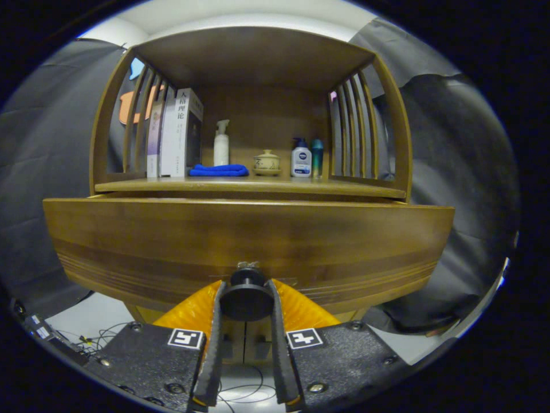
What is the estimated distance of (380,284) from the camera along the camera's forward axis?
6.44 inches

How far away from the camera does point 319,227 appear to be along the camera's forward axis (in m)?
0.139

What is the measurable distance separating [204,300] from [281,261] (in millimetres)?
68

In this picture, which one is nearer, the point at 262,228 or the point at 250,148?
the point at 262,228

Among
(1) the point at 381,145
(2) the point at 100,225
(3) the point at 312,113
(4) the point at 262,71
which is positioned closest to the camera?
(2) the point at 100,225

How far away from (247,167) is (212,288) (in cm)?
50.0

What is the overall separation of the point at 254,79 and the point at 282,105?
14.0 cm

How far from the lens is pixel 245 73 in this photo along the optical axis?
0.404 metres

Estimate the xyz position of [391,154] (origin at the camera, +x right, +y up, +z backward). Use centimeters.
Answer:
(62.4, 31.1, -78.6)

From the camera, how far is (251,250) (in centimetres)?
13.5

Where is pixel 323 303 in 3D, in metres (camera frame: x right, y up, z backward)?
(0.052, -0.110, -0.155)

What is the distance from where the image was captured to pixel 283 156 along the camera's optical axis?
0.574m

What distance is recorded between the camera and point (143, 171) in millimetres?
362

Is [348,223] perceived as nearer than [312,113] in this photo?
Yes

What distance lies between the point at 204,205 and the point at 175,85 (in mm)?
606

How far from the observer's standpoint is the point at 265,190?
23.5 cm

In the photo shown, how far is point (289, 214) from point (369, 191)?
7.24 inches

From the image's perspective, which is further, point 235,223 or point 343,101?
point 343,101

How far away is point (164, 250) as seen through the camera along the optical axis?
0.124 meters

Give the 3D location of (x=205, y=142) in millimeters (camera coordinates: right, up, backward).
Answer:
(-216, 237, -528)

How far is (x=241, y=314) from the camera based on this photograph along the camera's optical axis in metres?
0.097

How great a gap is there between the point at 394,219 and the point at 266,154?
0.430 meters

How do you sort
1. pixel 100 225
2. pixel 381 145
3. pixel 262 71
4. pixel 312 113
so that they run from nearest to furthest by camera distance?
pixel 100 225 → pixel 262 71 → pixel 312 113 → pixel 381 145
